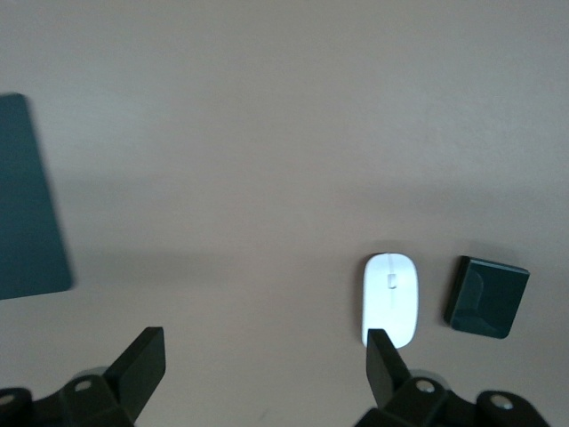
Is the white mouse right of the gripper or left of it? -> right
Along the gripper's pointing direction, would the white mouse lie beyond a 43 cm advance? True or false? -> false
